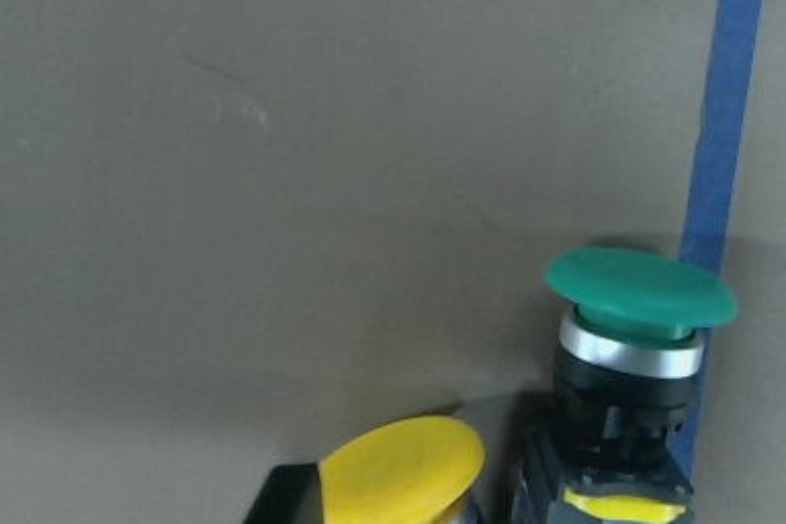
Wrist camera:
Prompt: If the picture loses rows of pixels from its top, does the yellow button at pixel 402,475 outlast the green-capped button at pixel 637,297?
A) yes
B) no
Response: A) yes

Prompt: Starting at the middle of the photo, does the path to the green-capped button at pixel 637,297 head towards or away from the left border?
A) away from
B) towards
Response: A) away from

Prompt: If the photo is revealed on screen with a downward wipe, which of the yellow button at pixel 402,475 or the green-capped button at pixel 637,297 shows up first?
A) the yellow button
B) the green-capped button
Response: B) the green-capped button

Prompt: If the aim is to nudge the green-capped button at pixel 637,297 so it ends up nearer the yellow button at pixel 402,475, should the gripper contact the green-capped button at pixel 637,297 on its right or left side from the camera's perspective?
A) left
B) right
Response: B) right

